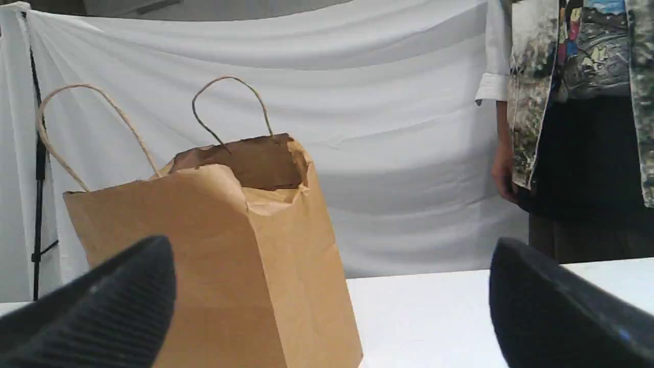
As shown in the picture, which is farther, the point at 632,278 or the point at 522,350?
the point at 632,278

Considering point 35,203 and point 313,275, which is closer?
point 313,275

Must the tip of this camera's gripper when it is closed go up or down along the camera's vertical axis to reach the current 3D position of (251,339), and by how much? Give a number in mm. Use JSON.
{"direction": "down", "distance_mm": 102}

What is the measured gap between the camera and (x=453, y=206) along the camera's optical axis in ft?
4.108

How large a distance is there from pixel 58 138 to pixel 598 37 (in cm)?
119.0

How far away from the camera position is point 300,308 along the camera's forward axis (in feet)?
1.215

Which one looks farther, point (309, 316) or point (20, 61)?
point (20, 61)

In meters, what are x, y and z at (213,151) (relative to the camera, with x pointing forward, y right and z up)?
(0.576, -0.145, 0.028)

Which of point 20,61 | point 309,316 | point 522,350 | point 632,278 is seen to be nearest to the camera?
point 522,350

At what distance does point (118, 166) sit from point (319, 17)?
67.0 cm

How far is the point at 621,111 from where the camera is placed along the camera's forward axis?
0.709 metres

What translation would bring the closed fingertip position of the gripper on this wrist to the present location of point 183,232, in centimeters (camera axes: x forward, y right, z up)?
(22.1, -11.0, -1.8)

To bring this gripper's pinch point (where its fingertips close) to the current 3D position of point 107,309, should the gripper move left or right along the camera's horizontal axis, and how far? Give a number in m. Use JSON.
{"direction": "left", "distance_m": 0.045}

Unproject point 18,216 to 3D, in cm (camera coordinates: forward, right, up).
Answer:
(114.1, -77.1, -10.9)

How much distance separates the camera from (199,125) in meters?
1.334

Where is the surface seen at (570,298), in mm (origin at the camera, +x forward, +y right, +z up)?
(86, 45, -23)

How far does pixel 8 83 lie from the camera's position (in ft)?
3.590

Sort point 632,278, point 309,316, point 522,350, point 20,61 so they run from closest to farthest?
1. point 522,350
2. point 309,316
3. point 632,278
4. point 20,61

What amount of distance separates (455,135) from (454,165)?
81 millimetres

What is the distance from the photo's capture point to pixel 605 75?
0.683 meters

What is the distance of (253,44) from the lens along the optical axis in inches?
48.85

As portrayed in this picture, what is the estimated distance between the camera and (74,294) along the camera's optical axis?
8.5 cm

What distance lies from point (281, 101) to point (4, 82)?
0.667 meters

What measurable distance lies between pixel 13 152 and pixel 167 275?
1.237 meters

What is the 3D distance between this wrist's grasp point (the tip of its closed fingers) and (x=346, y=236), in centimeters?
122.1

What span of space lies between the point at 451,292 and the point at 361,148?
0.670 m

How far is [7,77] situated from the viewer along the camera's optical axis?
109.2 centimetres
